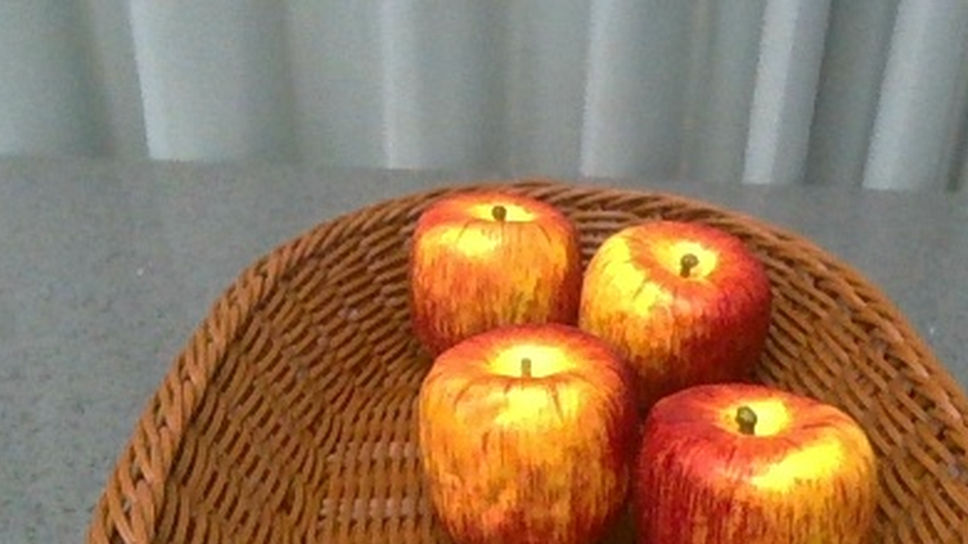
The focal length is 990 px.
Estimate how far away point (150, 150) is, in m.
0.679
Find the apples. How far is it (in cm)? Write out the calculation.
Position in the image: (748, 510)
Endpoints: (633, 497), (871, 531)
Size in pixels = sqrt((871 - 633)**2 + (531 - 497)**2) = 240 px
Actual size ~ 6.4 cm
Depth = focal length * actual size / size in pixels = 990 * 6.4 / 240 = 26.4 cm
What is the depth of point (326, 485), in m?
0.338
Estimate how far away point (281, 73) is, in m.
0.670
